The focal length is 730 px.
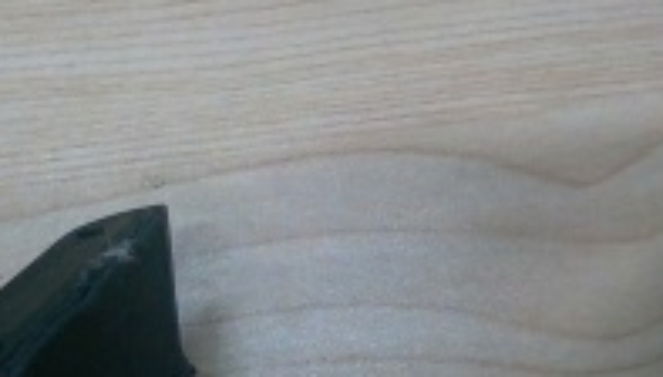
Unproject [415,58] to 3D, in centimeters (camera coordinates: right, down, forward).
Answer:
(1.7, -2.5, 14.3)

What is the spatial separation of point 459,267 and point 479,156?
22 millimetres

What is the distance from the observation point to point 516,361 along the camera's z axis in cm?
11.6

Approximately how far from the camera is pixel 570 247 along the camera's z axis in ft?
0.408

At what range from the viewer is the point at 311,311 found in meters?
0.121

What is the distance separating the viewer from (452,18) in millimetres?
147

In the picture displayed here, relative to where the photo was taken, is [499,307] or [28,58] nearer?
[499,307]

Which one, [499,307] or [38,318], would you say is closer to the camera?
[38,318]

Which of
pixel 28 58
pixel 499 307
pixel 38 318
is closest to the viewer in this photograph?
pixel 38 318

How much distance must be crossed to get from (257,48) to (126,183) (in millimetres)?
36

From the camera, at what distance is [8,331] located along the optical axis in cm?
6.5

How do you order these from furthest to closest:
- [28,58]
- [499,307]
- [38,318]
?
1. [28,58]
2. [499,307]
3. [38,318]

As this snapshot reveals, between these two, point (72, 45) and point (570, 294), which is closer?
point (570, 294)

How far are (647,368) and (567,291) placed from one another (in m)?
0.018

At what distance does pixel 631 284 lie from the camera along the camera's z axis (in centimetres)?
12.1

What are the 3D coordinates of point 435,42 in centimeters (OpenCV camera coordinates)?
(2.1, -2.9, 14.5)

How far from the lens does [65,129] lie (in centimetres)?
13.7

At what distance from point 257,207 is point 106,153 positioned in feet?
0.096

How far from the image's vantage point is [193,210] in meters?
0.130

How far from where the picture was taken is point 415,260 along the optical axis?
124 millimetres

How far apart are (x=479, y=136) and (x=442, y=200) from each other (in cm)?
1.5

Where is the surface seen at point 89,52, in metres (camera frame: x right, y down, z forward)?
(-0.045, -0.025, 0.143)

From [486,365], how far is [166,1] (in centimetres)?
9.3
